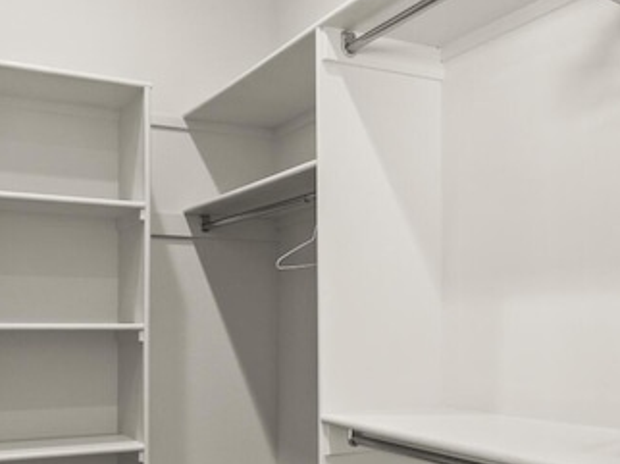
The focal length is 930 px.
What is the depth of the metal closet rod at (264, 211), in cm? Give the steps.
Endpoints: (198, 225), (315, 200)
Physical size ≈ 39.7 cm
Size in the image = √((315 - 198)² + (225 - 200)²) = 120 px
Distance = focal length · physical size / size in the image = 930 · 39.7 / 120 = 307.7 cm
